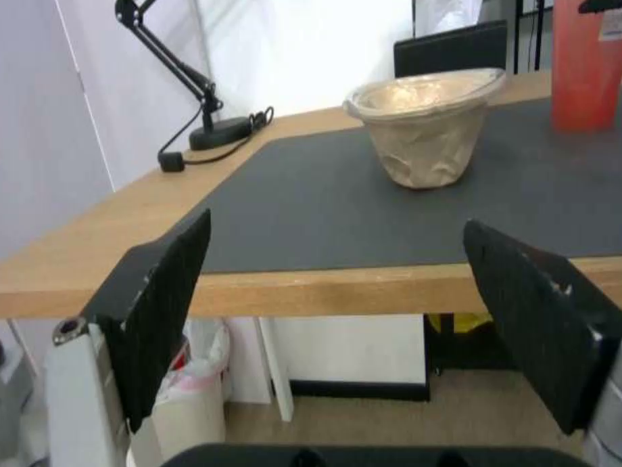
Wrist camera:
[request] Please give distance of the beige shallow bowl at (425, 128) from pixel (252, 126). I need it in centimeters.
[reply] 55.2 cm.
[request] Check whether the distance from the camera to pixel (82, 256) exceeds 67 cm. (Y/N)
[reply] N.
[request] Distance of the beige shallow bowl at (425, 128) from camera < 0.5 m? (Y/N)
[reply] Y.
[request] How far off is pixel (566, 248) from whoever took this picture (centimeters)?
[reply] 20.9 cm.
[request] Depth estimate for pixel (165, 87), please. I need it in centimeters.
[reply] 93.8 cm.
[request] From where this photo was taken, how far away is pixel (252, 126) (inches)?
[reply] 29.5 in.
